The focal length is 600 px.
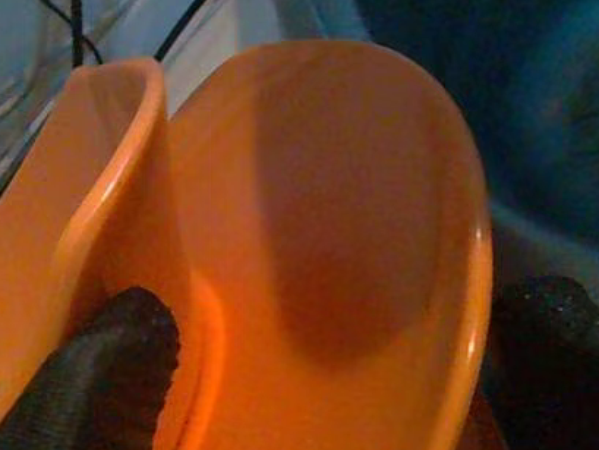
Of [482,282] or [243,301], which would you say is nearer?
[482,282]

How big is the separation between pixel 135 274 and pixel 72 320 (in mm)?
21

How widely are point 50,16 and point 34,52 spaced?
0.03m

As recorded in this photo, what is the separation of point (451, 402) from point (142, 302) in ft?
0.16

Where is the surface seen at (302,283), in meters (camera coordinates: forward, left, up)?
(0.129, -0.001, -0.013)

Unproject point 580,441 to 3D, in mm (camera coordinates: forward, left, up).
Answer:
(70, -35, -27)

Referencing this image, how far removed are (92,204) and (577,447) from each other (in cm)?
7.4

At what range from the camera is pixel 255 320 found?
136mm

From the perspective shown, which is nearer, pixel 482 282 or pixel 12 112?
pixel 482 282

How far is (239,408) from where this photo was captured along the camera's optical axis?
0.404 feet

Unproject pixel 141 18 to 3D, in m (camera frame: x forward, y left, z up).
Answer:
(0.416, 0.109, 0.142)

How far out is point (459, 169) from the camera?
0.285 feet

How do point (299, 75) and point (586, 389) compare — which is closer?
point (586, 389)

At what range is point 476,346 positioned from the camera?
0.07 m

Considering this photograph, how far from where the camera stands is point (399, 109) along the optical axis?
0.349 ft

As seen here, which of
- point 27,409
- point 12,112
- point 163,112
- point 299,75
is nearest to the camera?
point 27,409

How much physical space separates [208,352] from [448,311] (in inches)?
2.97

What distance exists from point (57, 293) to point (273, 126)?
7.8cm

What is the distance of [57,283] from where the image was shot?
3.19 inches

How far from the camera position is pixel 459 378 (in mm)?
73

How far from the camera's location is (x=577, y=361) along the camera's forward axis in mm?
71

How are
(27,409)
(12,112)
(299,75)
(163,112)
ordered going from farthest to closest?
(12,112), (299,75), (163,112), (27,409)

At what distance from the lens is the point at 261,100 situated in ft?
0.49
